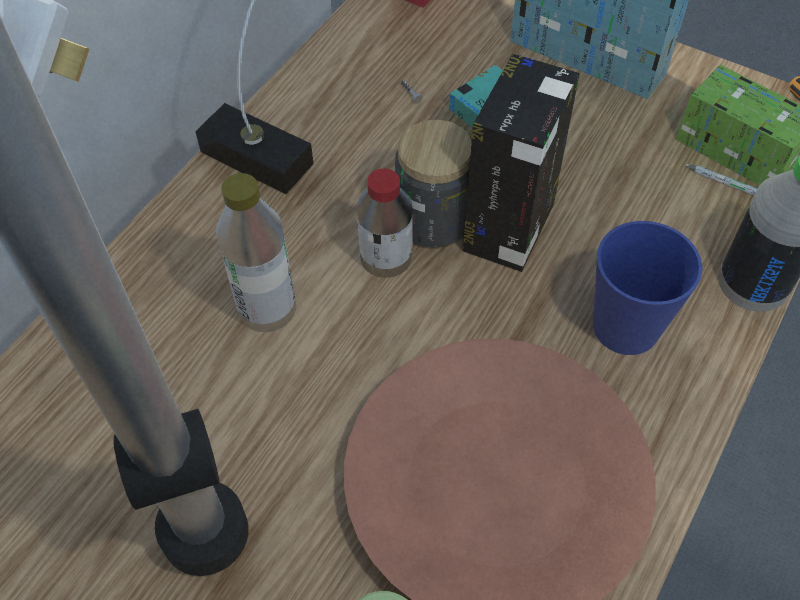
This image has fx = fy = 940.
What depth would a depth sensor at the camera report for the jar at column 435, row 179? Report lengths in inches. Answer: 34.4 inches
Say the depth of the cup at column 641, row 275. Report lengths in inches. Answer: 35.0 inches
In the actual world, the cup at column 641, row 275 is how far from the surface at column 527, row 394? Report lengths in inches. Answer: 6.3 inches
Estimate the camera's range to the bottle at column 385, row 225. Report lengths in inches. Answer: 34.4 inches
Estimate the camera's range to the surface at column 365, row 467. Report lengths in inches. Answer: 31.8 inches
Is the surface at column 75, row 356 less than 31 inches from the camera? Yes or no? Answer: Yes
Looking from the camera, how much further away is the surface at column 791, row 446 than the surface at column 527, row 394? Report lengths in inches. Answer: 39.4 inches
